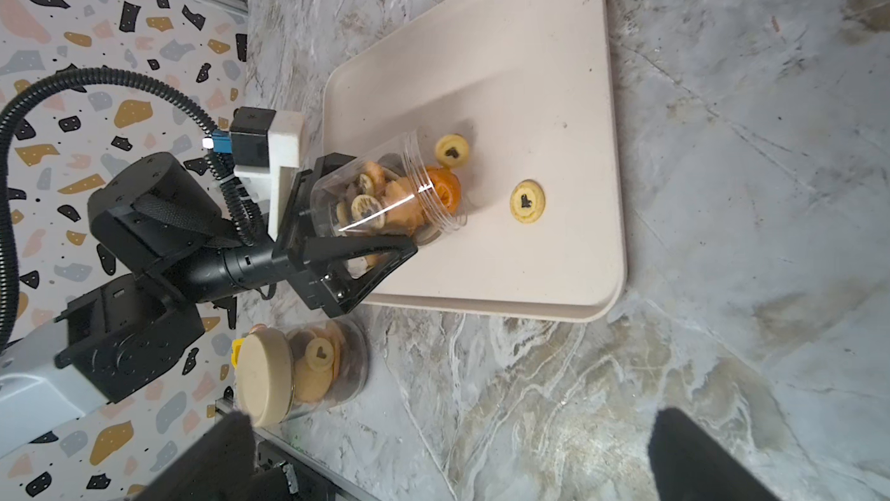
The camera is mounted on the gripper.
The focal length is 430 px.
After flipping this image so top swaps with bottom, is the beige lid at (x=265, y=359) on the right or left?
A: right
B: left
B
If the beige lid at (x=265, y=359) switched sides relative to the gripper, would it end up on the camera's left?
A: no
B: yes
A
